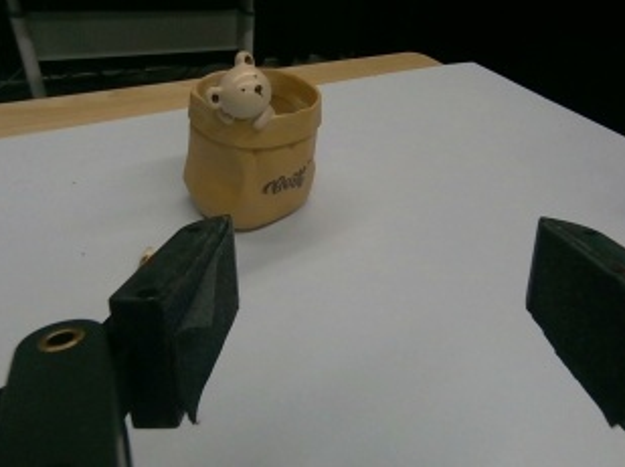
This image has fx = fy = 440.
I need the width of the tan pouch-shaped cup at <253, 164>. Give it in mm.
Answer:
74 mm
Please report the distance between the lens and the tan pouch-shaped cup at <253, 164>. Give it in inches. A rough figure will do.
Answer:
10 in
